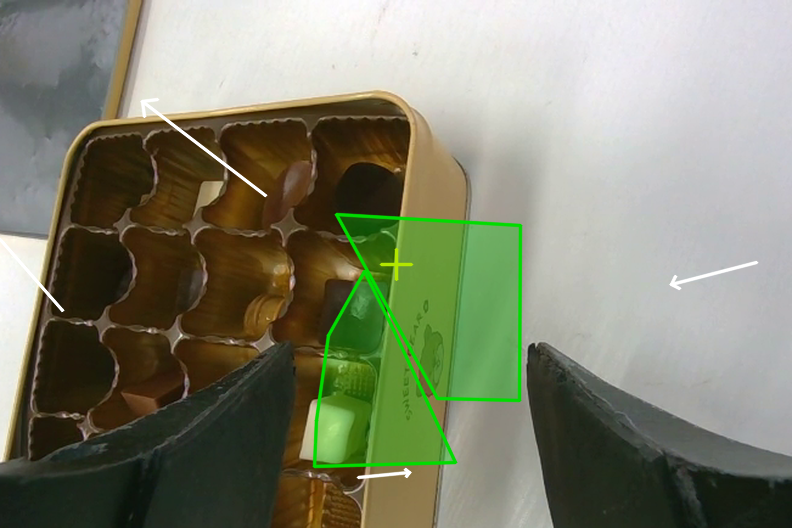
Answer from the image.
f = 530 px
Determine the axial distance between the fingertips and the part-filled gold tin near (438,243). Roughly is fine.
About 0.06 metres, forward only.
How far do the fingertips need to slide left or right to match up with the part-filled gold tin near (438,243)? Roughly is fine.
About 0.01 metres right, I think.
